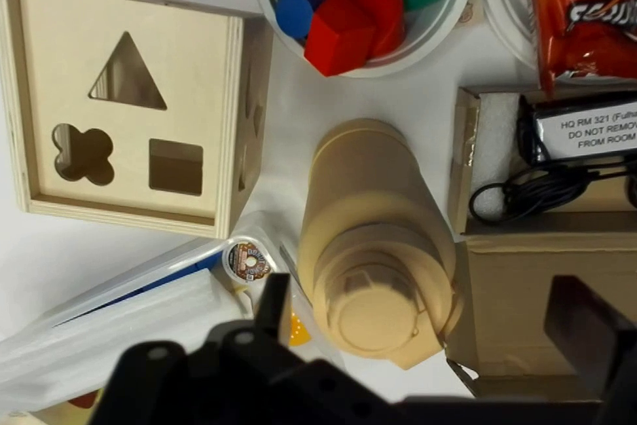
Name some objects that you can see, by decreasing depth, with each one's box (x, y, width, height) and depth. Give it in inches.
- white bowl: [259, 0, 209, 78]; 14.1 in
- red block: [304, 0, 72, 77]; 12.6 in
- tan bottle: [298, 120, 158, 249]; 8.7 in

